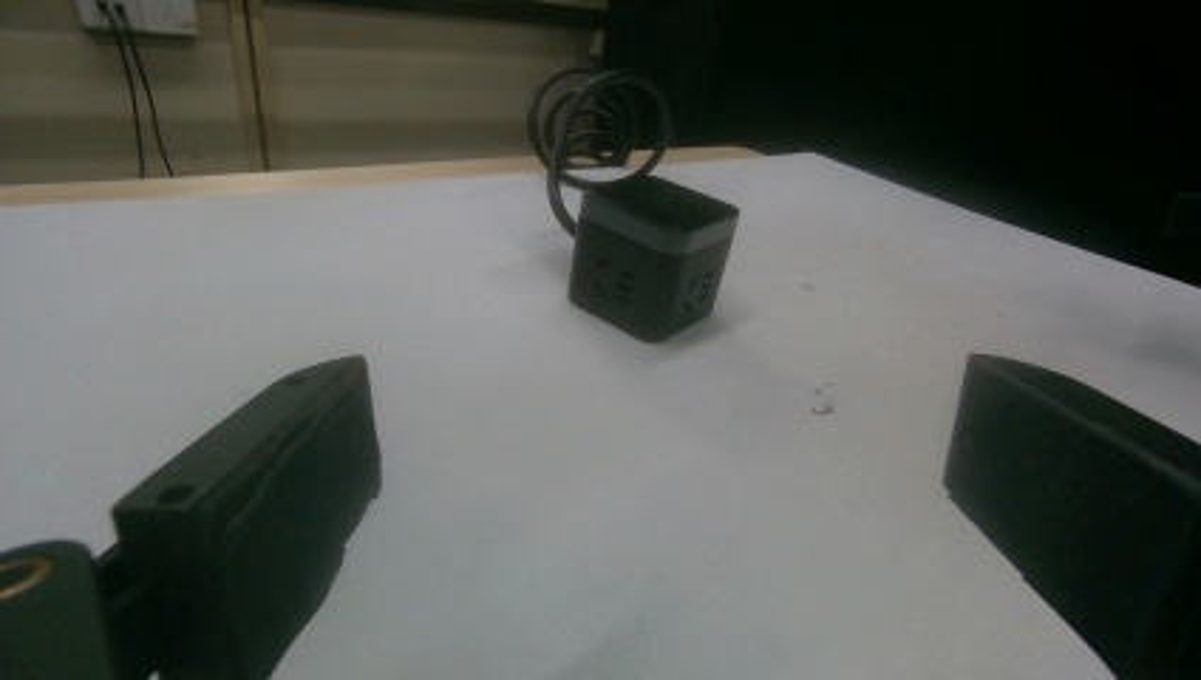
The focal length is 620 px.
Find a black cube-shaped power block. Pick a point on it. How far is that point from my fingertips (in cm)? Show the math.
Where the fingertips would meet: pixel (653, 381), depth ≈ 11.4 cm
Black cube-shaped power block: pixel (655, 230), depth ≈ 26.1 cm
Ahead = object depth - fingertip depth = 26.1 - 11.4 = 14.7 cm
Right of the fingertips ≈ 1.4 cm
Down from the fingertips ≈ -5.4 cm
Distance = √(ahead² + right² + down²) = √(14.7² + 1.4² + (-5.4)²) = 15.7 cm
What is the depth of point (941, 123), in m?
0.826
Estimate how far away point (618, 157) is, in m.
0.528
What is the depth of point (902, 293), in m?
0.388
